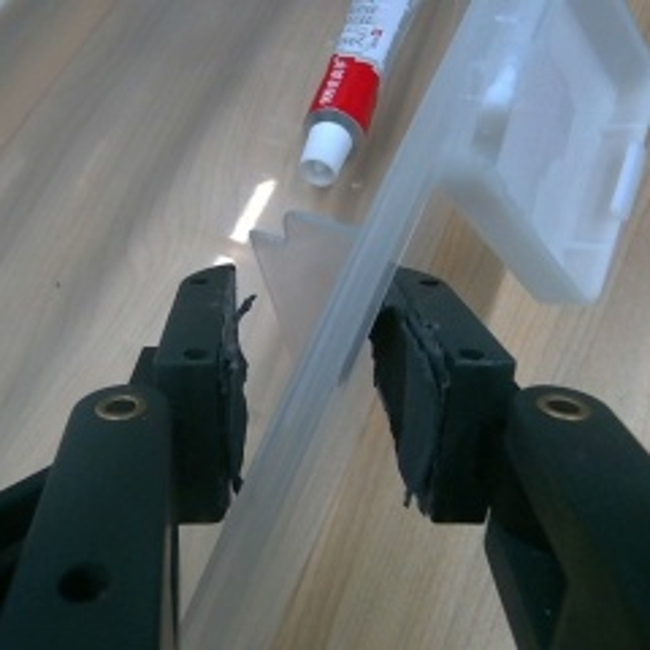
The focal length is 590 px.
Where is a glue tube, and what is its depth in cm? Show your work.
Pixel: (337, 123)
Endpoints: (324, 76), (375, 96)
Size in the image = √((375 − 324)² + (96 − 76)²) = 55 px
Real size ≈ 1.8 cm
Distance from the camera = focal length × real size / size in the image = 590 × 1.8 / 55 = 19.3 cm
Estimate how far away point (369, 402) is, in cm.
17.3
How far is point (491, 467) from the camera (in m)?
0.08
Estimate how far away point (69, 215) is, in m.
0.22
